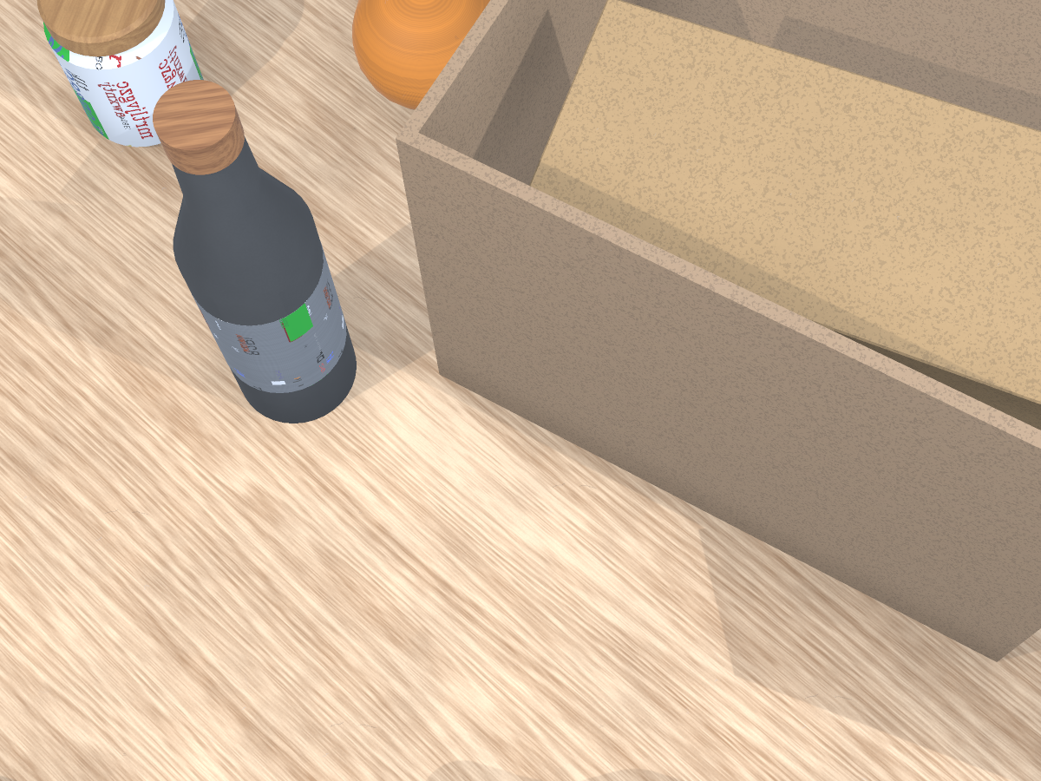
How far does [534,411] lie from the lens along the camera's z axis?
2.347 ft

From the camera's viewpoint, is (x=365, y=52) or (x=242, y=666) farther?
(x=365, y=52)

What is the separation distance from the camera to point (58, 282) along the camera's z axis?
767 millimetres

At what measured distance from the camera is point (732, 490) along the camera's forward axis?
0.668 meters

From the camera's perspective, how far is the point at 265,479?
723mm

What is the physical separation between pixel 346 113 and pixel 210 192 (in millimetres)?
262

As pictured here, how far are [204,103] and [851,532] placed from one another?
323 mm

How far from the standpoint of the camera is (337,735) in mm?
674

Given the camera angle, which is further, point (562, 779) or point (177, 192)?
point (177, 192)

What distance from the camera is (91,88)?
2.440 ft

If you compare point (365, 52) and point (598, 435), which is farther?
point (365, 52)

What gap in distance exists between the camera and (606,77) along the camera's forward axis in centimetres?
56.9

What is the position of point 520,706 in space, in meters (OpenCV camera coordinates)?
(0.000, 0.146, 0.677)

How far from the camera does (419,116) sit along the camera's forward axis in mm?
542

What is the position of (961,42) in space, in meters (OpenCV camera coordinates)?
(0.191, -0.150, 0.635)

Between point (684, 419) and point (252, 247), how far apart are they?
0.636ft

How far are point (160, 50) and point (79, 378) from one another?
170mm

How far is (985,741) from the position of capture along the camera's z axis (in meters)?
0.667

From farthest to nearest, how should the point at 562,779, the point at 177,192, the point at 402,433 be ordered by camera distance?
the point at 177,192 → the point at 402,433 → the point at 562,779

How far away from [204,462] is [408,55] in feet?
0.748

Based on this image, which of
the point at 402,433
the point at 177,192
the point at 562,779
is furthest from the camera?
the point at 177,192

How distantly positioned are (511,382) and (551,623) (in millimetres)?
115

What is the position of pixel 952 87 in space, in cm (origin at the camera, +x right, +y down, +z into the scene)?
(19.5, -13.7, 66.3)
